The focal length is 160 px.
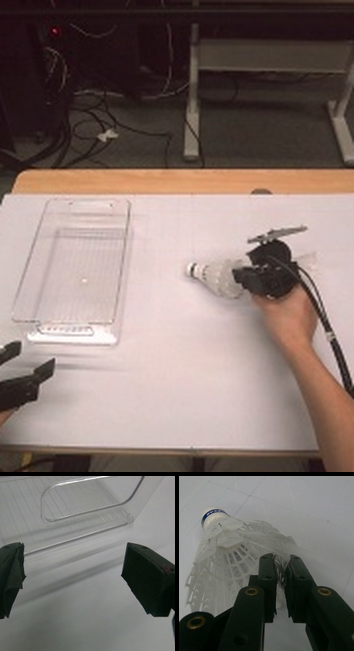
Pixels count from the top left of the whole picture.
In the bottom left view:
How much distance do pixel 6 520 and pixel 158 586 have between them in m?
0.154

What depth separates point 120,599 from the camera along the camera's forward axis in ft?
0.488

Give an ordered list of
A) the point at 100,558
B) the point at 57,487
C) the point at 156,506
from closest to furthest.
1. the point at 100,558
2. the point at 57,487
3. the point at 156,506

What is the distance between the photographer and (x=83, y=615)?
13.3 centimetres

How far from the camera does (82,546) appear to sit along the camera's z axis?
0.167 m

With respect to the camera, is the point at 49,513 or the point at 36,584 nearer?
the point at 36,584

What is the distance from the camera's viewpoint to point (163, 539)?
199 millimetres

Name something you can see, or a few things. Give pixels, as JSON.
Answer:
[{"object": "clear plastic bin", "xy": [65, 509]}]

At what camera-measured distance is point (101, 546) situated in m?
0.173

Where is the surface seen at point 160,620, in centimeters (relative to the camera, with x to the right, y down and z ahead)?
(6.4, 5.0, 14.8)

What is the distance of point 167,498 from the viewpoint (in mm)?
243

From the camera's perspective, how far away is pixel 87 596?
5.59 inches

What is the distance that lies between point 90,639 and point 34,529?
4.64 inches

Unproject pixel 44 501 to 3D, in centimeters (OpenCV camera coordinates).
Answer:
(-5.2, -7.5, 18.6)

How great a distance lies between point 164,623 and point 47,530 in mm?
141

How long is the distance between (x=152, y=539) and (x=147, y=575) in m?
0.121

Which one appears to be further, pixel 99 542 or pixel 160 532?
pixel 160 532

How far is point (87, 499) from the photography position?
0.669 ft
